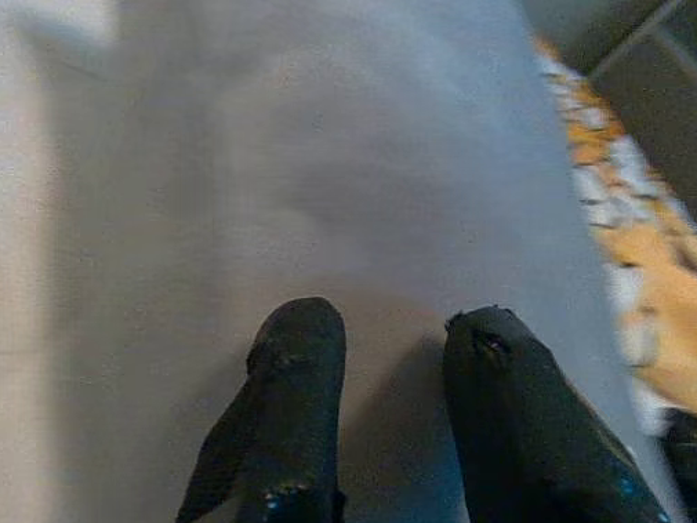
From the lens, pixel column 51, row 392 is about 0.195 m away.
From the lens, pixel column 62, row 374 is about 0.199 m away.
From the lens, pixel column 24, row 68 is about 0.284 m away.
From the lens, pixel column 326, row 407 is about 0.072 m away.
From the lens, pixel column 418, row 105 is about 0.149 m away.
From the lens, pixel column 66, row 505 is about 0.176 m away.
